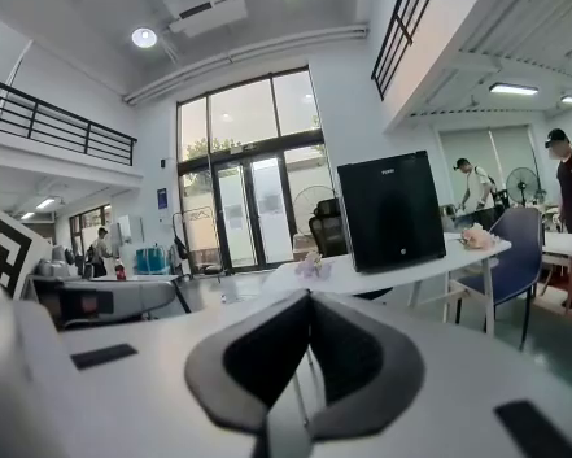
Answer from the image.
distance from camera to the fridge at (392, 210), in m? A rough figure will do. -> 0.7 meters
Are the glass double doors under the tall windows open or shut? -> Shut
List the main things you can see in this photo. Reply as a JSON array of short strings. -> ["black mini fridge", "white tables", "blue chair", "black office chair", "glass double doors", "tall windows", "standing fans", "people", "balcony railings", "ceiling lights", "gripper jaws"]
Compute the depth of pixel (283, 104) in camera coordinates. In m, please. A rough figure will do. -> 3.9 meters
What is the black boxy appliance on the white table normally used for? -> It is used to keep food and drinks cold.
